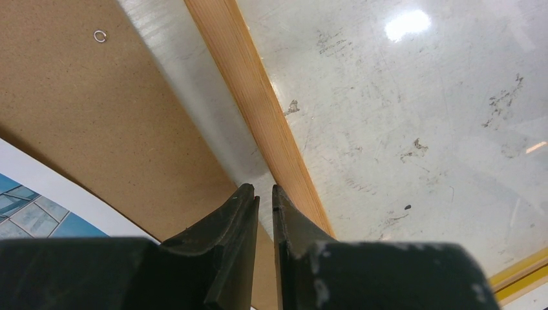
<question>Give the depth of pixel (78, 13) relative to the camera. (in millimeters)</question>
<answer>109 millimeters.</answer>
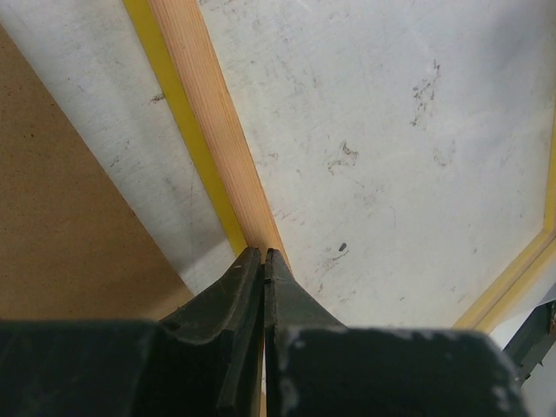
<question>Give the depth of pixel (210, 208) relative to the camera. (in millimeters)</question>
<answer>156 millimeters.</answer>
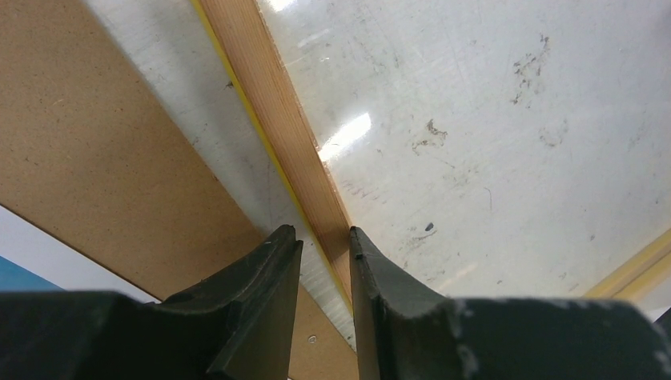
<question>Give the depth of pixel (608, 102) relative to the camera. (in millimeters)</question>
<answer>221 millimeters.</answer>
